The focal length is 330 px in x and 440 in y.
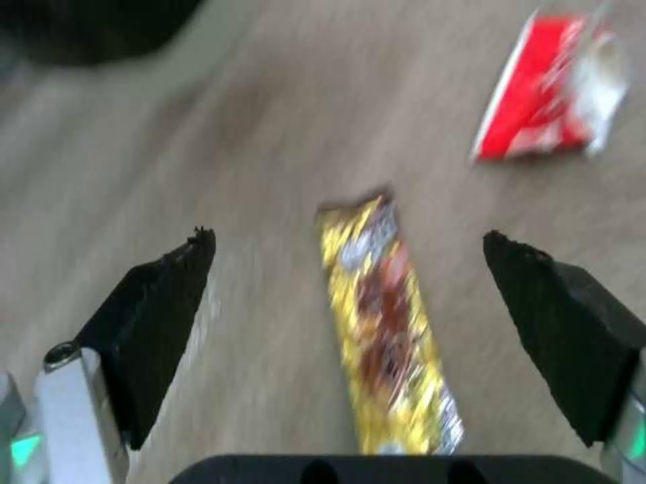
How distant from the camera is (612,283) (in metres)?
0.253

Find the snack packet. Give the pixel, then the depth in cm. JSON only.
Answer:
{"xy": [544, 115], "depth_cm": 30.2}

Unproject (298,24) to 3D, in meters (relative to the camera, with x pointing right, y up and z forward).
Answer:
(-0.036, 0.234, 0.462)

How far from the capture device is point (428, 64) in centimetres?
38.2

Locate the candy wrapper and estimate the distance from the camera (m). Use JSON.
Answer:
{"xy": [387, 322], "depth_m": 0.269}

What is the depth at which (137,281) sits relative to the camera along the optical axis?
0.090m

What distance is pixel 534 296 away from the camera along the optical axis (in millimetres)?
96

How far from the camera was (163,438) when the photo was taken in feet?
0.929

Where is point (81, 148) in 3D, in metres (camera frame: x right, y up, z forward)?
(-0.344, 0.100, 0.458)

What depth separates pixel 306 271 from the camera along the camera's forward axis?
0.314m

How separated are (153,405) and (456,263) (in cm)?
25.8

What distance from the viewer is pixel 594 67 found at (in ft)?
1.019

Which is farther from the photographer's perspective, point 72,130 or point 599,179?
point 72,130

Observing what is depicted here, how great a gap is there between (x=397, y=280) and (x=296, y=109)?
0.212 m

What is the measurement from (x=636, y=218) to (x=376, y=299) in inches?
8.67

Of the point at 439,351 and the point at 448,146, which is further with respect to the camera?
the point at 448,146

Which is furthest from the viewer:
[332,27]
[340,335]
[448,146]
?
[332,27]

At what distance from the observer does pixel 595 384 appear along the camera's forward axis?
0.076 metres

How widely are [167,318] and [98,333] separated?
0.062 feet
